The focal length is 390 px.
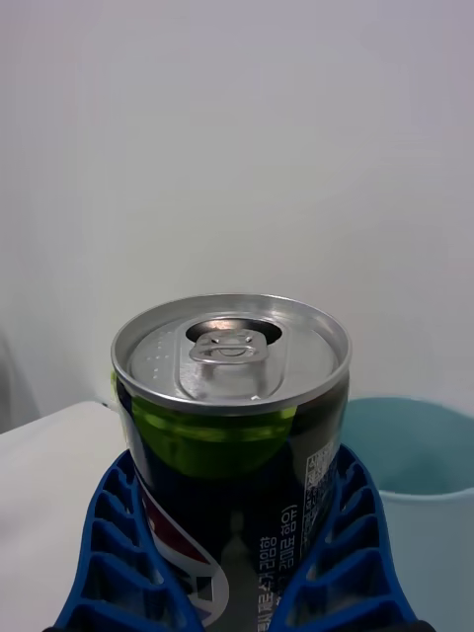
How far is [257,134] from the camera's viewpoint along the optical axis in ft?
1.57

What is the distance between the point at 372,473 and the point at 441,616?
14.4 cm

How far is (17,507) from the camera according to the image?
0.64 meters

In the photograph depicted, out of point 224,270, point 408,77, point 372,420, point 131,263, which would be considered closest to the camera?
point 408,77

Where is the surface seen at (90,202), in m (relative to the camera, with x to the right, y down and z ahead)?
(-0.293, -0.239, 0.795)

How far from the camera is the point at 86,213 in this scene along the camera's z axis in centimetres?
81.7

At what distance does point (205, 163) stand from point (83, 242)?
433 mm

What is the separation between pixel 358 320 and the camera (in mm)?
449

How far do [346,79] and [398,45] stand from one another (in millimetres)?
54

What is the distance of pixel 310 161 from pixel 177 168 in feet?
0.77

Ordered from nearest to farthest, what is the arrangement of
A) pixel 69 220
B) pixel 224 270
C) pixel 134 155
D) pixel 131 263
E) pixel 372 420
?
pixel 372 420 < pixel 224 270 < pixel 134 155 < pixel 131 263 < pixel 69 220

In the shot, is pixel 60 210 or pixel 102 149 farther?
pixel 60 210

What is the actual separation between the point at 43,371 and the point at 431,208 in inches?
49.32

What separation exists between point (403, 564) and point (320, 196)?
363 millimetres

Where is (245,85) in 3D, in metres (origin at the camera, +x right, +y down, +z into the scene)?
(0.015, -0.286, 0.471)

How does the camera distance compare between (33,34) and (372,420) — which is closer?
(372,420)

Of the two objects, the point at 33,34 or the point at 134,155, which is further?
the point at 33,34

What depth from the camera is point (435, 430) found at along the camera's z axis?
390 millimetres

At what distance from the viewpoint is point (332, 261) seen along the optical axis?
0.46 meters

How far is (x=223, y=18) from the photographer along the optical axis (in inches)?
18.34

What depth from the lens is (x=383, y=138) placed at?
0.38 meters

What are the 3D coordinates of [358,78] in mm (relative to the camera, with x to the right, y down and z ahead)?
(125, -239, 381)

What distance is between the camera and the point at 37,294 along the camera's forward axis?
1.14m
